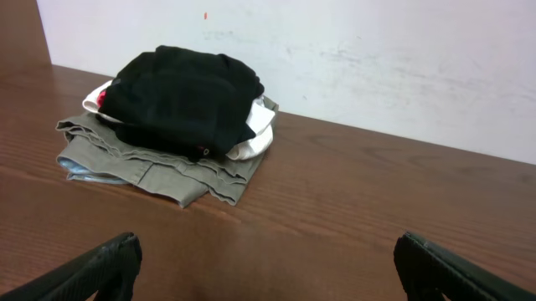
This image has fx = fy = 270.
Seen from the camera, the black garment near (182,92) lies at a depth of 35 centimeters.
Relative to the end effector, the black garment near (182,92) falls on the left.
From the fingertips, the distance to the white garment near (252,147) comes to 29 centimeters.
